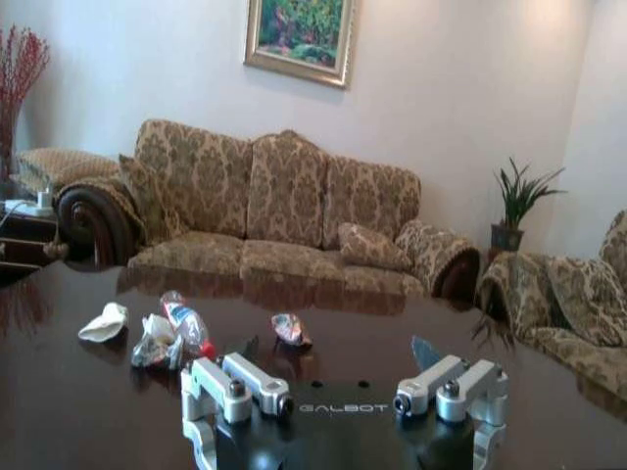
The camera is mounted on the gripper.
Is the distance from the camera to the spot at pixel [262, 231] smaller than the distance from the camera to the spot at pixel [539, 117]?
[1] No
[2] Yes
[2]
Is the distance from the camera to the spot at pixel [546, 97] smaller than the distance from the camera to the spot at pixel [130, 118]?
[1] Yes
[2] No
[2]
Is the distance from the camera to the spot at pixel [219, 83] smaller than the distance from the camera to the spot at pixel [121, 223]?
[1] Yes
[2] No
[2]
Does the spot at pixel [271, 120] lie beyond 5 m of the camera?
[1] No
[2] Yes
[1]
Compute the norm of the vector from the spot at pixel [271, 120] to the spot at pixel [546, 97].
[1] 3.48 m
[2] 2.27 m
[2]
